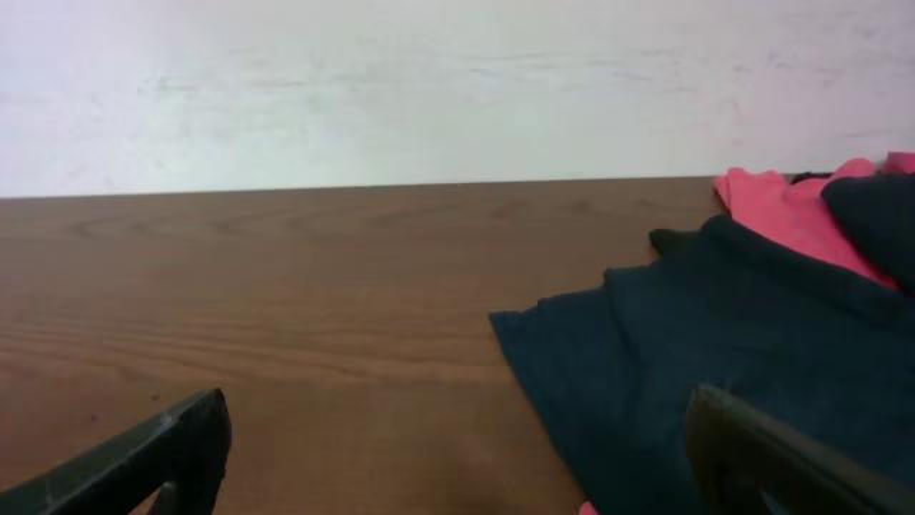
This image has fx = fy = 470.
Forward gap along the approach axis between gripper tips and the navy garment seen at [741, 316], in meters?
0.219 m forward.
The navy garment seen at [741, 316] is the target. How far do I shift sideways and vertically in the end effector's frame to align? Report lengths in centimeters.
Move 21.0 cm right and 11.0 cm down.
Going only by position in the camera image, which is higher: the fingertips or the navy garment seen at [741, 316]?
In the camera image, the navy garment seen at [741, 316] appears higher than the fingertips.
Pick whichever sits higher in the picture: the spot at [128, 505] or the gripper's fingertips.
The gripper's fingertips are higher in the picture.
